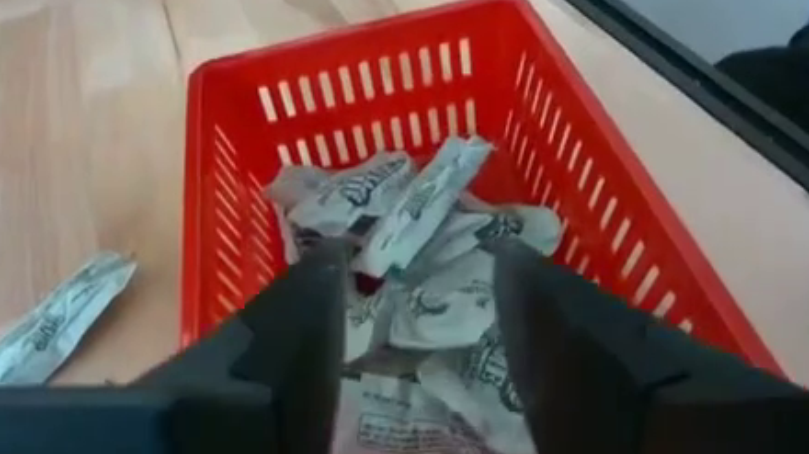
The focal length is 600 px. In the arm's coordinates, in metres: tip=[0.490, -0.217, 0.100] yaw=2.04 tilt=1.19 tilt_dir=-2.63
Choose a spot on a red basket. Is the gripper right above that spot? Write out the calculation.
Red basket: pixel (546, 136)
Spot straight below the gripper: (435, 387)
Offset right in the picture ~ 0.041 m
Offset up in the picture ~ 0.071 m
Picture right, in the arm's axes = (cos(yaw), sin(yaw)) = (cos(2.04), sin(2.04)) = (-0.452, 0.892)
Picture up, in the arm's axes = (-sin(yaw), cos(yaw)) = (-0.892, -0.452)
Move = offset right * picture right + offset up * picture up = 0.041 * (-0.452, 0.892) + 0.071 * (-0.892, -0.452) = (-0.082, 0.004) m
New position = tip + move = (0.490, -0.217) + (-0.082, 0.004) = (0.408, -0.213) m
Distance to move = sqrt((-0.082)**2 + 0.004**2) = 0.082 m
Lined up (within 0.02 m)? 0.082 >= 0.02, so no
